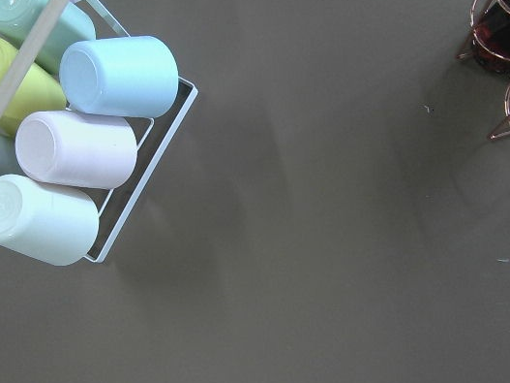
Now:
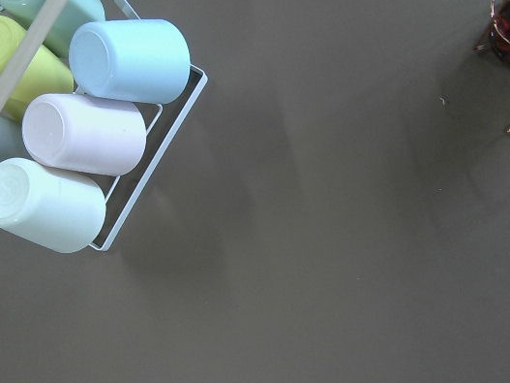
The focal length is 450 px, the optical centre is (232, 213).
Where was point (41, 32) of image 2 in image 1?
[31, 52]
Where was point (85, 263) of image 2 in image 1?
[81, 274]
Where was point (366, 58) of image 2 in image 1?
[351, 69]
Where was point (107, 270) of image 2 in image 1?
[103, 281]
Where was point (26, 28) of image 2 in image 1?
[18, 48]
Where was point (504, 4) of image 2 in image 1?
[483, 14]
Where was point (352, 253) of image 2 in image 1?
[342, 260]
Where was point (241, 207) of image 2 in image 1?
[232, 217]
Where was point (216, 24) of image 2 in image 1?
[205, 38]
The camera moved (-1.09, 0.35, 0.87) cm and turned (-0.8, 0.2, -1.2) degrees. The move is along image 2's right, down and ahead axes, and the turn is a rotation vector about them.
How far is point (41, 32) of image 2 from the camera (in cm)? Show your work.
Same point in image 1: (31, 52)
Lens distortion: small
Corrected for the turn = (31, 52) rotated by (0.8, -0.2, 1.2) degrees = (32, 40)
Disparity in x = 32 - 41 = -9 px, too small to triangulate
Depth: about 36.9 cm
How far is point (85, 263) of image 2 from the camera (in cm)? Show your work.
Same point in image 1: (81, 274)
Lens distortion: small
Corrected for the turn = (81, 274) rotated by (0.8, -0.2, 1.2) degrees = (78, 264)
Disparity in x = 78 - 85 = -7 px, too small to triangulate
Depth: about 51.3 cm
